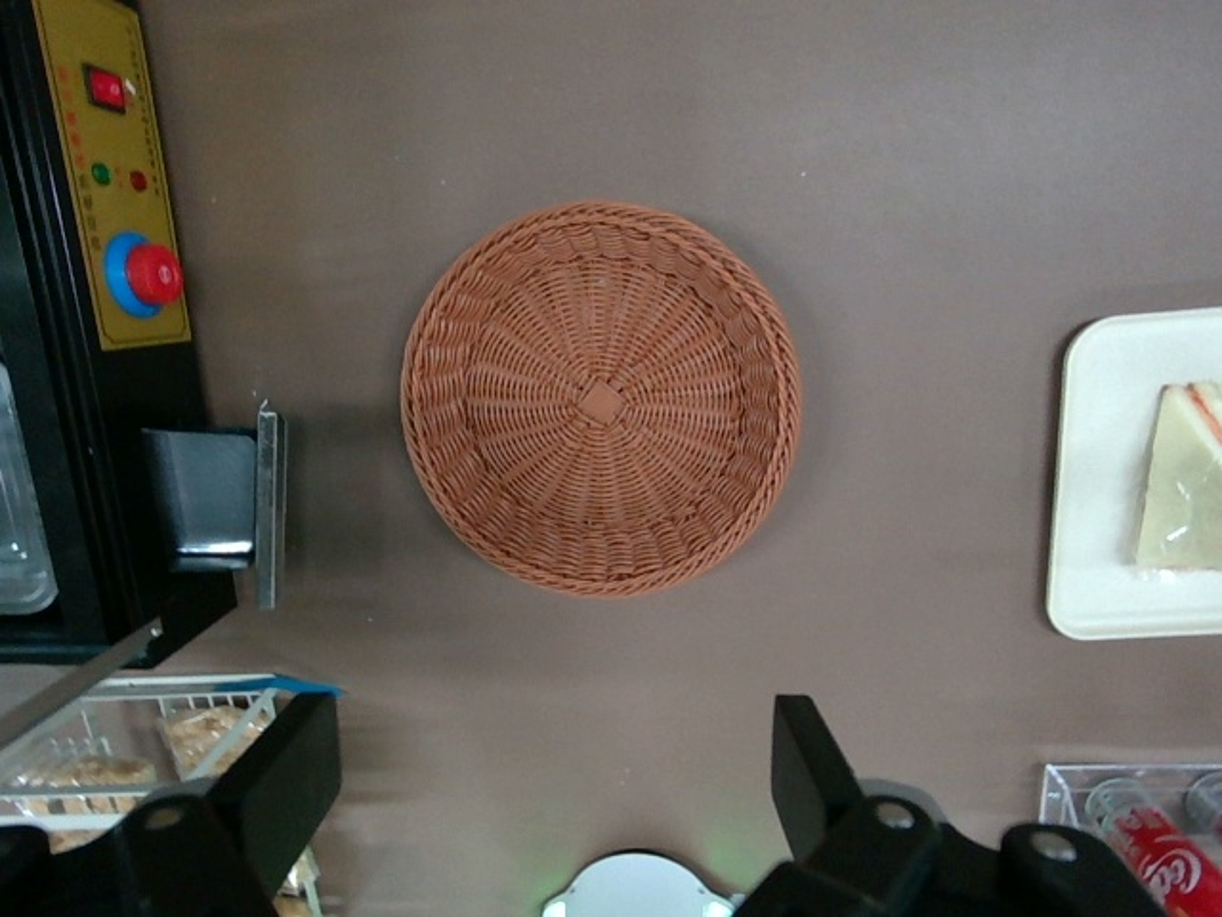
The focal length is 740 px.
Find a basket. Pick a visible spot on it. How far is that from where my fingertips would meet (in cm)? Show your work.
Where the fingertips would meet: pixel (561, 705), depth ≈ 16.3 cm
Basket: pixel (600, 405), depth ≈ 57.9 cm
Forward = object depth - fingertip depth = 57.9 - 16.3 = 41.6 cm
Right of the fingertips ≈ 0.0 cm
Down from the fingertips ≈ -10.1 cm
Total distance = √(forward² + right² + down²) = √(41.6² + 0.0² + (-10.1)²) = 42.8 cm
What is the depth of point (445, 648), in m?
0.668
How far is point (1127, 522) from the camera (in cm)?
58.6
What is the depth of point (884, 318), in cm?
56.0
